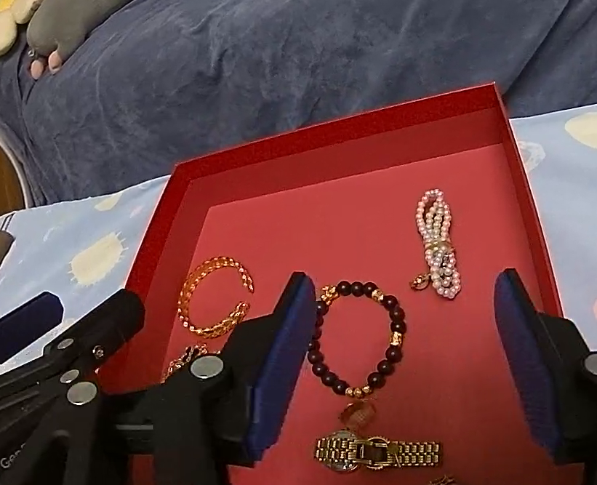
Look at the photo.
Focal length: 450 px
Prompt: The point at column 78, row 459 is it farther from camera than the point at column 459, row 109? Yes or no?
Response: No

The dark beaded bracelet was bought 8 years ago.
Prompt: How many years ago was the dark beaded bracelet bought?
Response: 8 years ago

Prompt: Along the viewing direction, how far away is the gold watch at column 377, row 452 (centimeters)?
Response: That's 18.8 cm.

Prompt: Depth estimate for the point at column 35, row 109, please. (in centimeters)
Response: 102.4 cm or so.

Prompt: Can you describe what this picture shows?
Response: A black gripper with blue pads is positioned over an open red box holding several pieces of jewelry, including a dark beaded bracelet, a gold-coloured bangle and a bundle of pearl-like beads.

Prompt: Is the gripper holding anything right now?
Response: No, nothing appears to be held.

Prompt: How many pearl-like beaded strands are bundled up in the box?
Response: There is one bundle of pearl-like beads.

